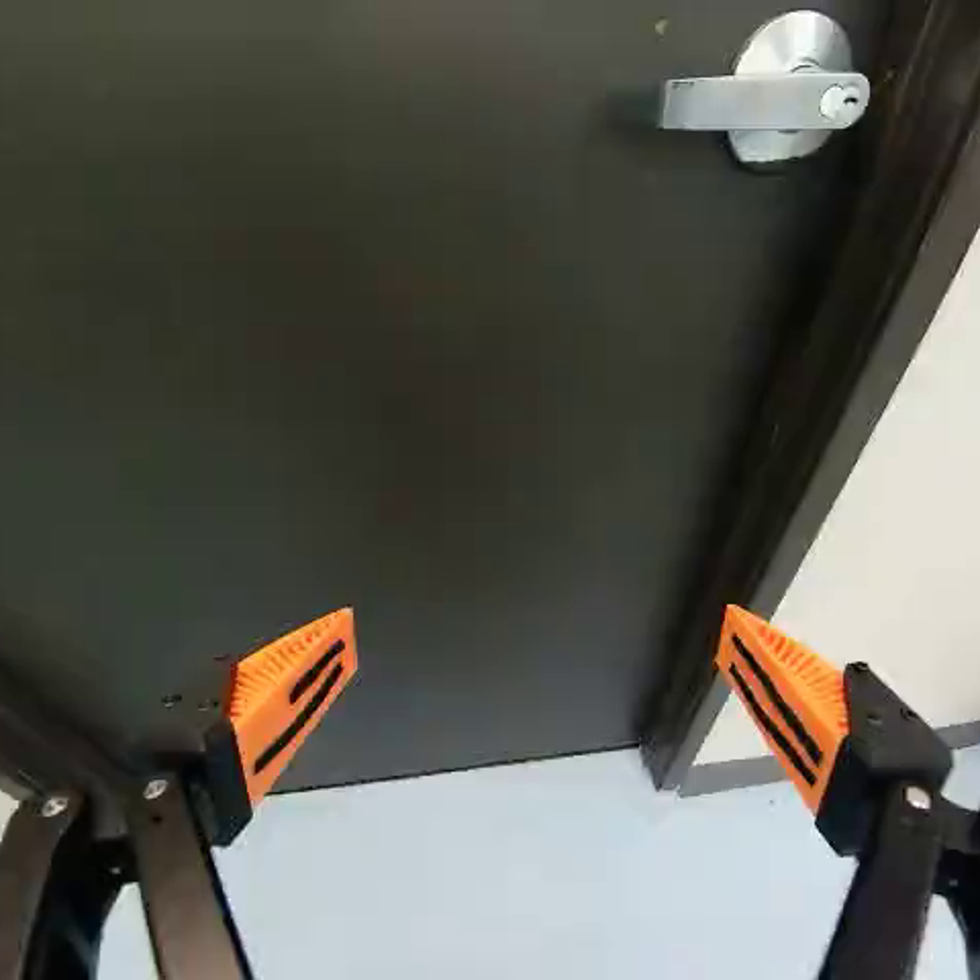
1. So how long's the silver metal lever handle at (787, 101)?
(A) 12.0 cm
(B) 2.8 cm
(C) 5.8 cm
A
2. From this vantage point, how far off is the silver metal lever handle at (787, 101)?
(A) 13.4 cm
(B) 27.0 cm
(C) 6.6 cm
B
